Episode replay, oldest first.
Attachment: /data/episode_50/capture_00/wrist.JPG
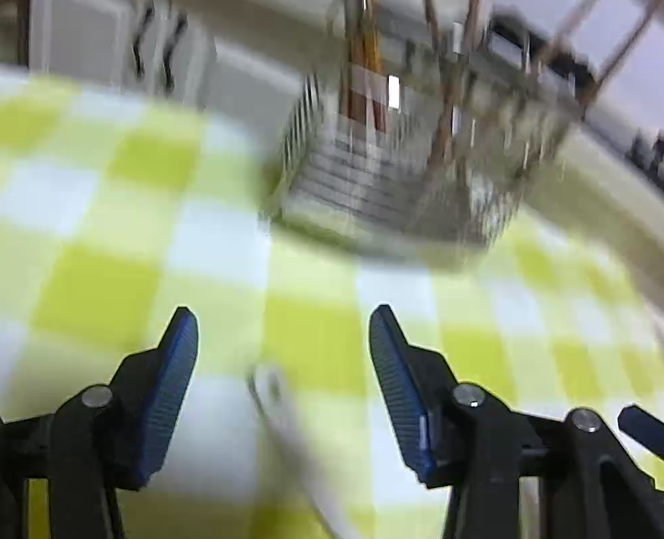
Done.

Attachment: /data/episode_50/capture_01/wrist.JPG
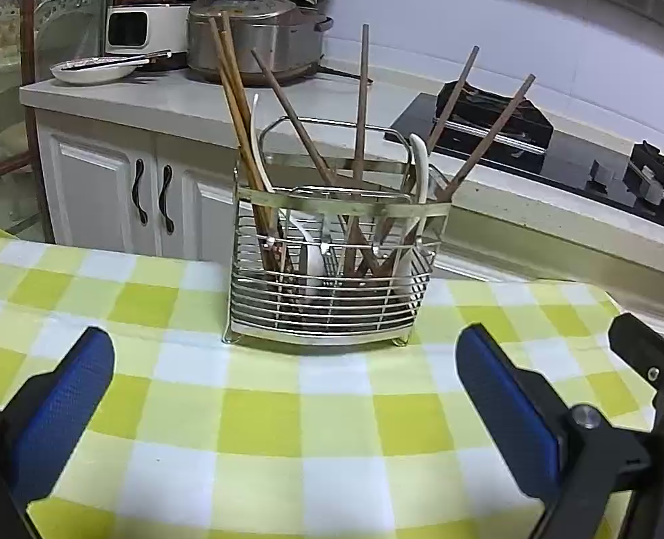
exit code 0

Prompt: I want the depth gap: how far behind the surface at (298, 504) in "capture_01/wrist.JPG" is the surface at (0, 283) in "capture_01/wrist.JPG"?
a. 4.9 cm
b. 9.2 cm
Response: b

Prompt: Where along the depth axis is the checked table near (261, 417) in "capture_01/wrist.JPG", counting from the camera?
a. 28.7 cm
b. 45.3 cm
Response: a

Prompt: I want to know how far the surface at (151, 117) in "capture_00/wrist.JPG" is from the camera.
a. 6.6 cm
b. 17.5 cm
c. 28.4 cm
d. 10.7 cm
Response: c

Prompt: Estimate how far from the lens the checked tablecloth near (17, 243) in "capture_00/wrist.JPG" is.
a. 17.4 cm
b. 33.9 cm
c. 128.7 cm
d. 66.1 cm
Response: a

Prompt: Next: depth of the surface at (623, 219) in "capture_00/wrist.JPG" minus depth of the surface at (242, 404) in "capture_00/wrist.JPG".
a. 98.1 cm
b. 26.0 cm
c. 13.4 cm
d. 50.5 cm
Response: b

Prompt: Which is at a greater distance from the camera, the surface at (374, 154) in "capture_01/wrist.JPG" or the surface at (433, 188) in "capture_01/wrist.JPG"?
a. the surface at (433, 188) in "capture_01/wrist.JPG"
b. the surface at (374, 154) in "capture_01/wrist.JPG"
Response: b

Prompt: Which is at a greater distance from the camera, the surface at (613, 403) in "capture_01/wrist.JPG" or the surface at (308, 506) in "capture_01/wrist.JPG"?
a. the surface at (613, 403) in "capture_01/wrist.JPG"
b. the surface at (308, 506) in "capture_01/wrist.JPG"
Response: a

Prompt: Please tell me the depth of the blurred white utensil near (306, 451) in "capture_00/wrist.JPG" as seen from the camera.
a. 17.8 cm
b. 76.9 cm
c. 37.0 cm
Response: a

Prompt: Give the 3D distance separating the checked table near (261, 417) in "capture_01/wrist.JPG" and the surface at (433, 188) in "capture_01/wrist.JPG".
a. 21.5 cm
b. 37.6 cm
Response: a

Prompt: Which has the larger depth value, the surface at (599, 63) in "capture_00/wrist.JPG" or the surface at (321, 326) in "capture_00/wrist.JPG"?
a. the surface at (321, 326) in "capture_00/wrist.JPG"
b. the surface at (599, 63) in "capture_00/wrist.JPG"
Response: b

